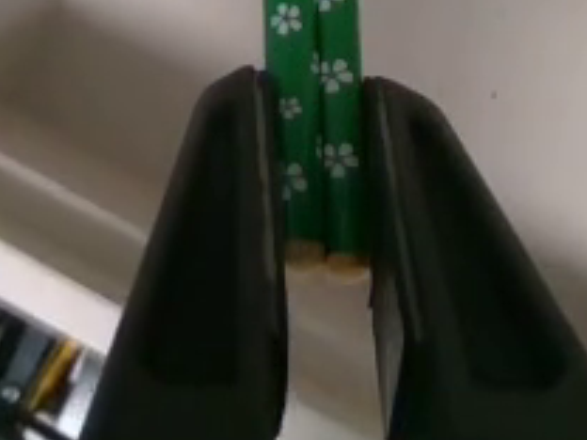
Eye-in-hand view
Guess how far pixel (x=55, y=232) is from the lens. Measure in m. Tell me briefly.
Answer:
About 0.342 m.
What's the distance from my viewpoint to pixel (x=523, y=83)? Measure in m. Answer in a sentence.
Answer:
It's about 0.453 m away.
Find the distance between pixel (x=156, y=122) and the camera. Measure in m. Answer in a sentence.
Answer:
Its depth is about 0.468 m.
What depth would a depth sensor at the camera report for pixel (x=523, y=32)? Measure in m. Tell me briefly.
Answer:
0.449 m or so.
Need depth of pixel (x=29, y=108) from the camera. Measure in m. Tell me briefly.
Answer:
Estimated at 0.468 m.
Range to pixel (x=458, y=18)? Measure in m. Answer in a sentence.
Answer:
Pixel (x=458, y=18) sits about 0.450 m away.
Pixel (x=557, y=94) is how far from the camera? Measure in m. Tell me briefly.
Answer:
Estimated at 0.453 m.
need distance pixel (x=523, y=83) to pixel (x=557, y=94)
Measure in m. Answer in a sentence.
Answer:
That's roughly 0.017 m.
